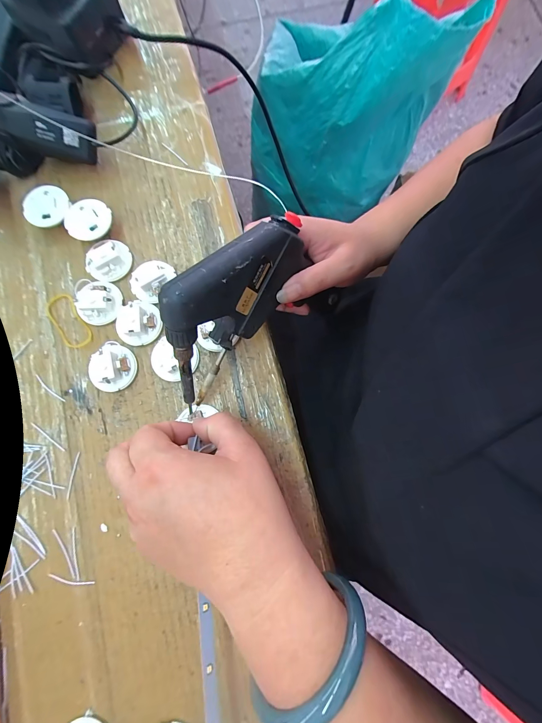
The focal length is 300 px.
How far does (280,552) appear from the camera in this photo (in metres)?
0.150

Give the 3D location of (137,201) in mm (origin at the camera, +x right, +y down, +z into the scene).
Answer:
(-125, -150, 283)

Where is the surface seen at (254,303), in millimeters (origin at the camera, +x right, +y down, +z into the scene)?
(-11, -40, 210)

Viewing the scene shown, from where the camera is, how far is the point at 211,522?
14.9 cm

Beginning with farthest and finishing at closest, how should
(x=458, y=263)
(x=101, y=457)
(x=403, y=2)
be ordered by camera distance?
(x=403, y=2), (x=101, y=457), (x=458, y=263)

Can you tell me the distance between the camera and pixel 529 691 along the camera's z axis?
0.102 meters

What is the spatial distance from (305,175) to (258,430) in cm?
57.4

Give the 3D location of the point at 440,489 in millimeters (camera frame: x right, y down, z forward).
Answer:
(73, 55, 131)

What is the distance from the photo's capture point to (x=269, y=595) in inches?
5.60

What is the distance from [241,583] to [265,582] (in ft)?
0.037

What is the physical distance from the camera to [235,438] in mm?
187

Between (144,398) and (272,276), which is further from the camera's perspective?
(144,398)

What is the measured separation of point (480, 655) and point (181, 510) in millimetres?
136

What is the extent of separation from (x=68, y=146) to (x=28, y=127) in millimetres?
27

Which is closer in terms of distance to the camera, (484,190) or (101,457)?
(484,190)

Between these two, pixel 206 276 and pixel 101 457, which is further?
pixel 101 457

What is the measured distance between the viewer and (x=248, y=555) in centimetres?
14.6

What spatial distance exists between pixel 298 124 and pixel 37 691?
768 millimetres

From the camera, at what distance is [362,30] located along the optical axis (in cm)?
42.8

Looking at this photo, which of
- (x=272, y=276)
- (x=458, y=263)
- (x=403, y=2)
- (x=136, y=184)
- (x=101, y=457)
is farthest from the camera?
(x=403, y=2)

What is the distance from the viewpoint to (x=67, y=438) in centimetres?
24.6

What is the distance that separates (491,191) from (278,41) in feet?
2.208

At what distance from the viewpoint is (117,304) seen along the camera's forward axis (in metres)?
0.262
